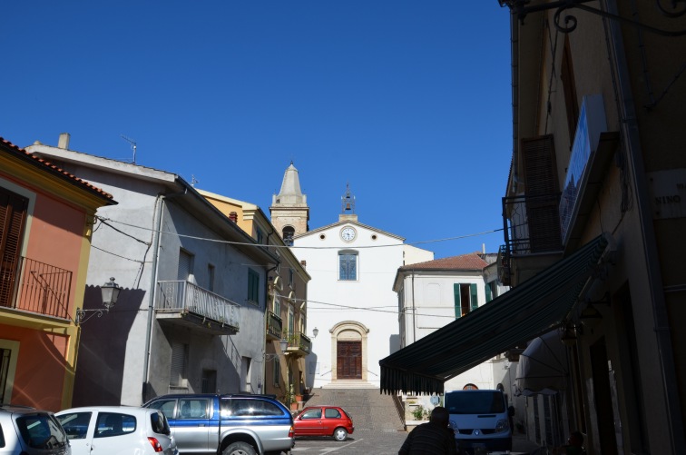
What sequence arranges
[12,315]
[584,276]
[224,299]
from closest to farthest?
[584,276] → [12,315] → [224,299]

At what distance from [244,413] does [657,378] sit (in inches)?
353

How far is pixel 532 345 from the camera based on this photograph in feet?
43.3

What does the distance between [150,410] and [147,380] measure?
541cm

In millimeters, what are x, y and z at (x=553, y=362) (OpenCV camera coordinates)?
(4430, 2839, 12375)

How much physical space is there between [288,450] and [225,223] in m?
9.36

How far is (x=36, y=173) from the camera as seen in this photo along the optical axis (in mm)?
11945

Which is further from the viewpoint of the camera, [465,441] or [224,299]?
[224,299]

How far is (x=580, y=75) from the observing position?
25.2ft

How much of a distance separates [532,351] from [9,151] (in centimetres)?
1131

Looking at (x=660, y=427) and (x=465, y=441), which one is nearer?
(x=660, y=427)

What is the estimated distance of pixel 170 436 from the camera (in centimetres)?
999

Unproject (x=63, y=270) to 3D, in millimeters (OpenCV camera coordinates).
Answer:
(-5957, 907, 12539)

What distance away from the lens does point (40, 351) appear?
469 inches

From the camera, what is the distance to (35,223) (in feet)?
39.4

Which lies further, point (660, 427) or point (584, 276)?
point (584, 276)

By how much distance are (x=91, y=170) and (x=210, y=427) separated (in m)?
8.78

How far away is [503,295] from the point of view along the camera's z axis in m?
6.59

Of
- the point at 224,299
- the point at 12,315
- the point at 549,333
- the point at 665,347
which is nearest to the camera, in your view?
the point at 665,347

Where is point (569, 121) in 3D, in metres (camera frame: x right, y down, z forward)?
(3.48, -1.63, 9.05)

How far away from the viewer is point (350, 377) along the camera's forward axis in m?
46.2

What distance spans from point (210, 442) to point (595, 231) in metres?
8.47

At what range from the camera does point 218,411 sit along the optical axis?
40.0 feet
